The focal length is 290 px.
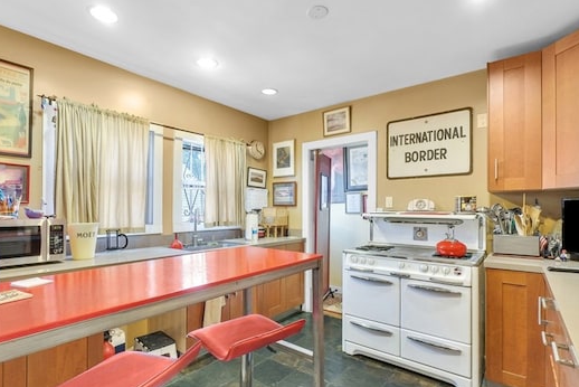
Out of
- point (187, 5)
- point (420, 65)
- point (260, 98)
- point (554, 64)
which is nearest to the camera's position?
point (187, 5)

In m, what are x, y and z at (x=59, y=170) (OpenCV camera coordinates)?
(-1.71, -0.17, 2.13)

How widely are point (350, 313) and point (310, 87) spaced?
2223 mm

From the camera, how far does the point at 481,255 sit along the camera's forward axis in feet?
7.91

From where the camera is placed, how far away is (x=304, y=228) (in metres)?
3.78

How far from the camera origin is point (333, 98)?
133 inches

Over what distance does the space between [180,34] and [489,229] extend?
2918mm

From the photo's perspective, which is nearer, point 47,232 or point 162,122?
point 47,232

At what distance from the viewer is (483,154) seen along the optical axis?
2.66 meters

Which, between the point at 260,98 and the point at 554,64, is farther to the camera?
the point at 260,98

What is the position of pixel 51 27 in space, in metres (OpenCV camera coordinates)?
(-1.61, -1.12, 1.97)

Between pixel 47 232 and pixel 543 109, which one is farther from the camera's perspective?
pixel 543 109

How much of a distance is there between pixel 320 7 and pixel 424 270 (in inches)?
77.1

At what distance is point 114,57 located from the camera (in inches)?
93.9

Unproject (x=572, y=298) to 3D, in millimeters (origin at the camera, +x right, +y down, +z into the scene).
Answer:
(1209, 449, 1291)

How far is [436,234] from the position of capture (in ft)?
9.22

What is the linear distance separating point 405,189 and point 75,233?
290 cm

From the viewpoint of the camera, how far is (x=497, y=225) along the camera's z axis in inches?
99.8

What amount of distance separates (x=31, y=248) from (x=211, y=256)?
1.29 metres

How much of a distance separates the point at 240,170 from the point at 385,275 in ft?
6.70

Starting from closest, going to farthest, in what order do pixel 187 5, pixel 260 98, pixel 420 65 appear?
pixel 187 5
pixel 420 65
pixel 260 98

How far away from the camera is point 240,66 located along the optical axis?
2.58 m

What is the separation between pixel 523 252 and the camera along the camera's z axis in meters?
2.26
